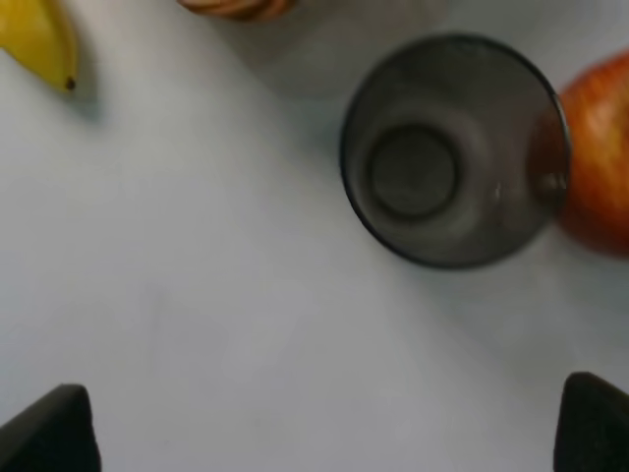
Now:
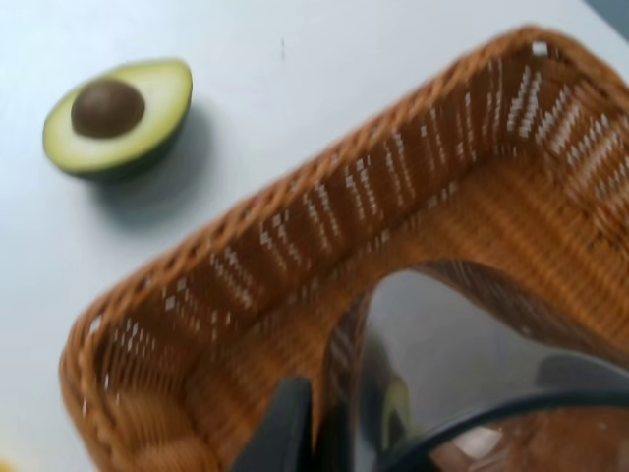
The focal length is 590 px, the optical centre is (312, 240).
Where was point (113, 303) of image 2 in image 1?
out of view
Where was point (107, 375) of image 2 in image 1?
out of view
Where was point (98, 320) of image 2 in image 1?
out of view
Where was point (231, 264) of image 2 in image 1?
out of view
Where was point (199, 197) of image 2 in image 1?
out of view
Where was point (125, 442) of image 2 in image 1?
out of view
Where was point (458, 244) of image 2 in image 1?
out of view
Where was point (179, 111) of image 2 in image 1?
out of view
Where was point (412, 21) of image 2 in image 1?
out of view
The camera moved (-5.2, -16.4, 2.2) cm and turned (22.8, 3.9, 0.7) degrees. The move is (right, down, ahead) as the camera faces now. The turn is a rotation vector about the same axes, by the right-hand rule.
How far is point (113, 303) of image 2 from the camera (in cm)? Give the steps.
In image 1: out of view, so can't triangulate
Depth ≈ 24.5 cm
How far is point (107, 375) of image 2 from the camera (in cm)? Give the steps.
In image 1: out of view, so can't triangulate
Depth ≈ 24.5 cm
